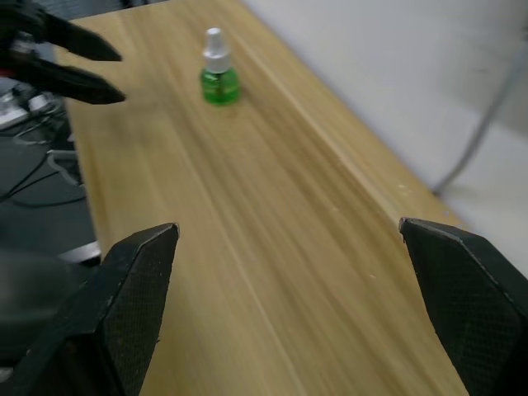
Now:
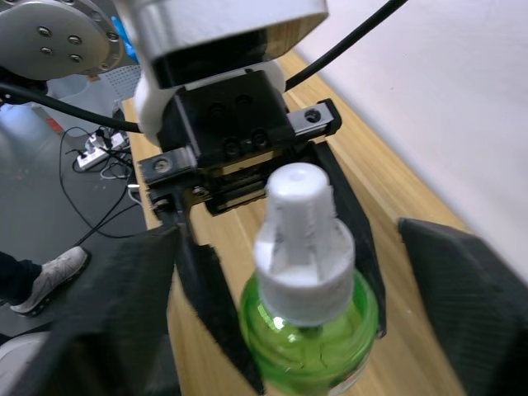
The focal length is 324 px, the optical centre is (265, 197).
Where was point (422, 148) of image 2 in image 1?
[352, 78]
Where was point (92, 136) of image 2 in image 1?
[7, 95]
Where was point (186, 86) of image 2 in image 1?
out of view
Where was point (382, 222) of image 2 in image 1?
[314, 141]
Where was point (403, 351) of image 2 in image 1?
[329, 243]
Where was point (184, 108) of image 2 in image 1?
out of view
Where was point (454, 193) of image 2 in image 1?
[378, 116]
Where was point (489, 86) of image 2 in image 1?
out of view
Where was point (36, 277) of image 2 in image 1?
out of view
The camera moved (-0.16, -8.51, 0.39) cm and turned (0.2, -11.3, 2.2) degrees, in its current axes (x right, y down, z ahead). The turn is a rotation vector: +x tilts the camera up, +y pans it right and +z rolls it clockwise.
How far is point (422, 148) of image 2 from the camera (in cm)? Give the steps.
Match in image 1: (352, 78)
Lens distortion: small
Corrected for the turn = (352, 78) rotated by (-0.2, 11.3, -2.2) degrees = (420, 66)
Shift in y = 66 - 148 = -82 px
Pixels from centre = 66 - 197 = -131 px
Depth = (focal length × move down - pixels from centre × move ahead) / shift = (324 × (-8.51) - (-131) × 0.39) / (-82) = (-2757.24 - (-51.09)) / (-82) = -2706.15 / (-82) = 33.0 cm
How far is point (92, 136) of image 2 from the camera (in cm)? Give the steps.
Match in image 1: (7, 95)
Lens distortion: too large to triangulate
Estimated depth ≈ 136.3 cm
